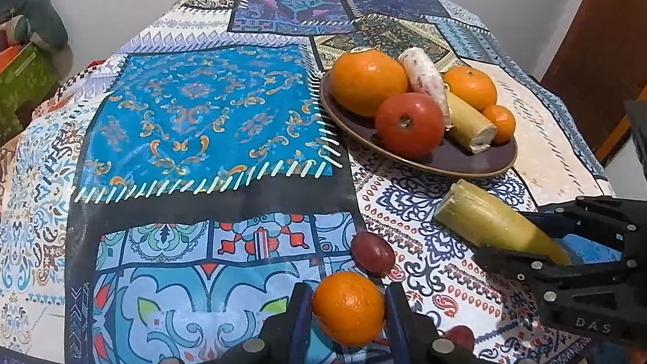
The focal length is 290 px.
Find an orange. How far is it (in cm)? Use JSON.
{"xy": [348, 304], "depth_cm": 11.0}
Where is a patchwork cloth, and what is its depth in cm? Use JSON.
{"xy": [192, 182], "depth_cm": 18.1}
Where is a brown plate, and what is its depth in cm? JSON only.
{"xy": [449, 158], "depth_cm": 22.4}
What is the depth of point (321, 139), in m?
0.212
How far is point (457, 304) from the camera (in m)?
0.161
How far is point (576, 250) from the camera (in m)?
0.209
